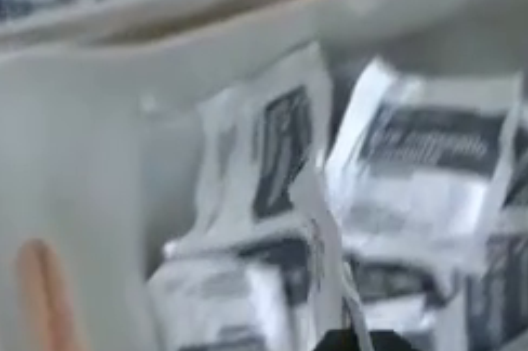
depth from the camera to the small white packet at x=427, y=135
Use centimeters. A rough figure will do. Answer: Close to 19cm.
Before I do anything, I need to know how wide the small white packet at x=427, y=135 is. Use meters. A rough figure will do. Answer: I'd estimate 0.05m.
